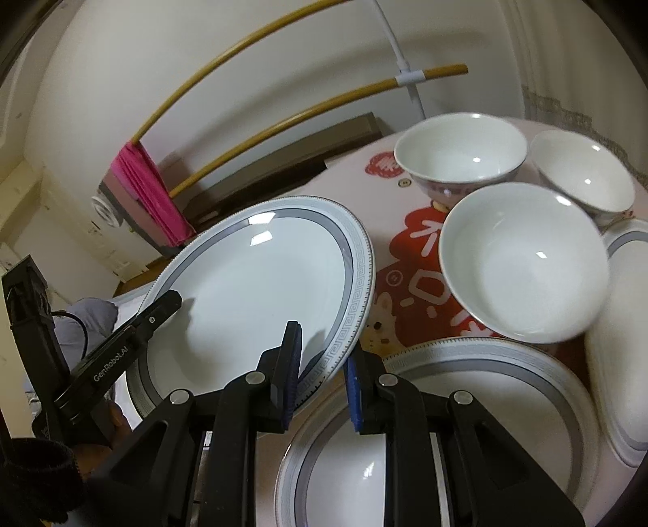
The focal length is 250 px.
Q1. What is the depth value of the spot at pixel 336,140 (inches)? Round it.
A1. 45 in

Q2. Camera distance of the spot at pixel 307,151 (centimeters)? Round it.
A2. 121 cm

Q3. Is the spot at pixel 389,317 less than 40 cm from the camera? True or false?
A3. true

